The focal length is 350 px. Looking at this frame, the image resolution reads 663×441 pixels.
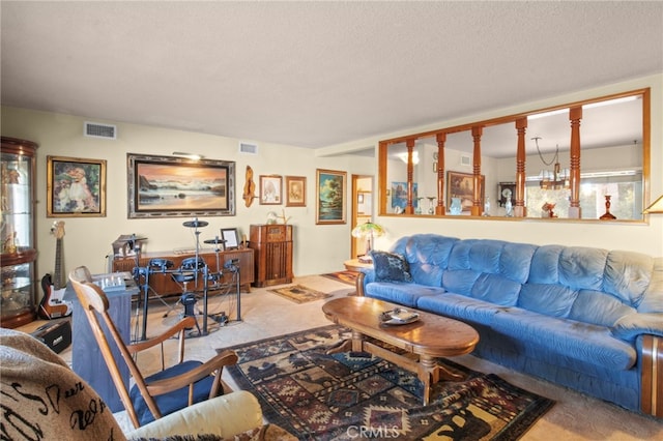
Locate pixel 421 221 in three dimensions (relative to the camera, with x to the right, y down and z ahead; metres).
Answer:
(1.21, 0.01, 4.73)

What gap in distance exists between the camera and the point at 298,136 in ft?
17.8

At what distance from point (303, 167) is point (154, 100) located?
10.3 ft

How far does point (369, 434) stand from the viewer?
201 cm

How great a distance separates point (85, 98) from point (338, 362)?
363 cm

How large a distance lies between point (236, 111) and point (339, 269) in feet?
13.3

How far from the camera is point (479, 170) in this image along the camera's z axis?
409 centimetres

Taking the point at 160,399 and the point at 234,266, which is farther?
the point at 234,266

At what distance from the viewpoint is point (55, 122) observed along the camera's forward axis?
417 centimetres

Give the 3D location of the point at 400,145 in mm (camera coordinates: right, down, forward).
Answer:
(1176, -1282, 5953)

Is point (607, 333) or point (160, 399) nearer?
point (160, 399)

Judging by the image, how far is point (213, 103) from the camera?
372cm

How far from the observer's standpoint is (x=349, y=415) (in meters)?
2.19

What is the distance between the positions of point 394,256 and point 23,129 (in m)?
4.55

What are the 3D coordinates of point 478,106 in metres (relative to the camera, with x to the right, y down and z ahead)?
(1.58, -1.24, 3.77)

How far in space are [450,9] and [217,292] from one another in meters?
4.68

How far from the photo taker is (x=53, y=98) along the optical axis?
142 inches

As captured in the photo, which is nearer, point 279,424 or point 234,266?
point 279,424

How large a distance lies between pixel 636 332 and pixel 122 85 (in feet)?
14.5

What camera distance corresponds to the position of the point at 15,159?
146 inches

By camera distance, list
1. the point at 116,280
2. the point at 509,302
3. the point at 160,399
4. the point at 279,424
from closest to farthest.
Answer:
the point at 160,399 < the point at 279,424 < the point at 116,280 < the point at 509,302

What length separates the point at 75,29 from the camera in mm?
2193

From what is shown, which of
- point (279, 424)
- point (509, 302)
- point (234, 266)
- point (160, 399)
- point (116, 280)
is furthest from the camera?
point (234, 266)
